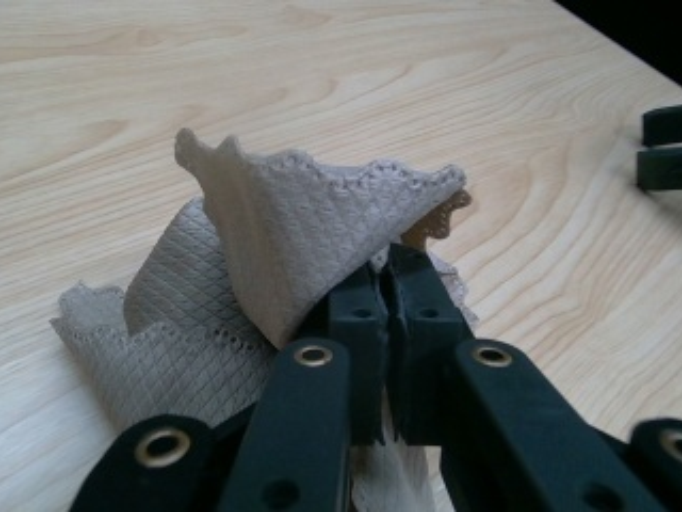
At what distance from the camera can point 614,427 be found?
0.170m

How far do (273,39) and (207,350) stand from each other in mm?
224

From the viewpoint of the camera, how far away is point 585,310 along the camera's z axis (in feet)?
0.666

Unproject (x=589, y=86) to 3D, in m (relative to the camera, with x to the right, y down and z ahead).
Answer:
(0.191, -0.131, 0.360)

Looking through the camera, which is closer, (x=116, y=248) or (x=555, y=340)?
(x=116, y=248)

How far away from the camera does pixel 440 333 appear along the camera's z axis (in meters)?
0.076

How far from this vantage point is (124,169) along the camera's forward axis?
0.176m

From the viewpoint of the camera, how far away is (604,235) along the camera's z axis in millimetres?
242

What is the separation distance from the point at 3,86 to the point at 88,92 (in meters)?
0.031

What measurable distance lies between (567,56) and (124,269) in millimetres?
391

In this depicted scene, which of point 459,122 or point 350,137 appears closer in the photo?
point 350,137

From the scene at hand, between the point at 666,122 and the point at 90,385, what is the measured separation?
0.361 m

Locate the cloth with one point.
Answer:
(284, 257)

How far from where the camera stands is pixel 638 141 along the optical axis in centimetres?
32.5

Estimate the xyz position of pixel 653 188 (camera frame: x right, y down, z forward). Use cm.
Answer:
(18.6, -4.0, 28.0)

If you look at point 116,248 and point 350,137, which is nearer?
point 116,248

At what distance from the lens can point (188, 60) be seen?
0.231 metres

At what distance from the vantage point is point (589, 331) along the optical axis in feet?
0.643
